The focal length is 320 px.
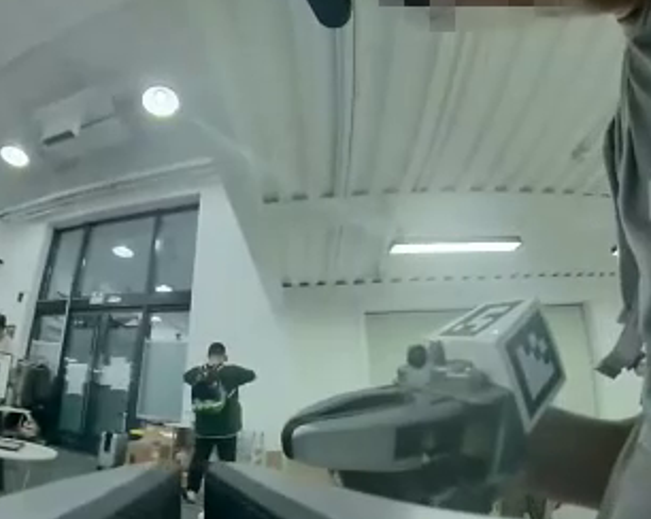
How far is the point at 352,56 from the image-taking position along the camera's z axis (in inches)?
66.25

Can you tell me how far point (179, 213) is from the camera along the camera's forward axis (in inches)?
219.30

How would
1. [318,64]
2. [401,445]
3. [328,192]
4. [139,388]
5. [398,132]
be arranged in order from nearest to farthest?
1. [401,445]
2. [318,64]
3. [398,132]
4. [328,192]
5. [139,388]

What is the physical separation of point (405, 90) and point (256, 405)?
11.878 feet

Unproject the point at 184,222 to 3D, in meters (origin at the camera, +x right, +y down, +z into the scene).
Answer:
(-2.482, -0.741, 5.481)

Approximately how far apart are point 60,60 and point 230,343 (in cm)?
489.2

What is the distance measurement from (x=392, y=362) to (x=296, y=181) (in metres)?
2.756

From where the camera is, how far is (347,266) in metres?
4.124

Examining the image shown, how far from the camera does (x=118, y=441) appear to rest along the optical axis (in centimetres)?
284.9

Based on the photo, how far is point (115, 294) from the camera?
4711mm

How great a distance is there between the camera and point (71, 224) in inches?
207.89

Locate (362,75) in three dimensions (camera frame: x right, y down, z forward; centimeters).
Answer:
(25.7, -100.6, 180.1)

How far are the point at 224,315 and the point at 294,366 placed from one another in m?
1.204

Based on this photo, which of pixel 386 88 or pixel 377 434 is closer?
pixel 377 434

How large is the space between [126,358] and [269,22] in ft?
16.014

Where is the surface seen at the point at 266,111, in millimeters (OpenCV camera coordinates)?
(-302, -900, 1916)

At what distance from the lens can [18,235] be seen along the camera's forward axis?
15.763ft

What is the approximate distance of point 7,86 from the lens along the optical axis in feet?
10.306

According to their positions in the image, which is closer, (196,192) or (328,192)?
(328,192)

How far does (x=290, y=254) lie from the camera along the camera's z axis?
3.678 meters

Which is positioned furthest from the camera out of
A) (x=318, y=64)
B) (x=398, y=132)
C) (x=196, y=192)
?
(x=196, y=192)

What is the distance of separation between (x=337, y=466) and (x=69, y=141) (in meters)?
6.482

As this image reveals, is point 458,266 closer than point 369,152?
No
